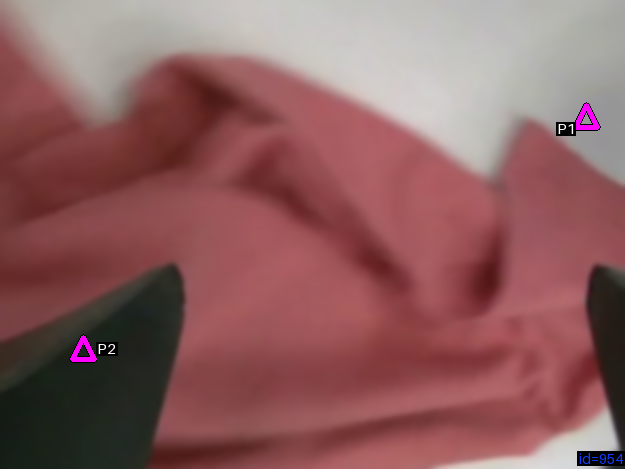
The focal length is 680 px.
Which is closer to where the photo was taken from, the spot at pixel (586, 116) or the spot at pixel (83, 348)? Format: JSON {"answer": "spot at pixel (83, 348)"}
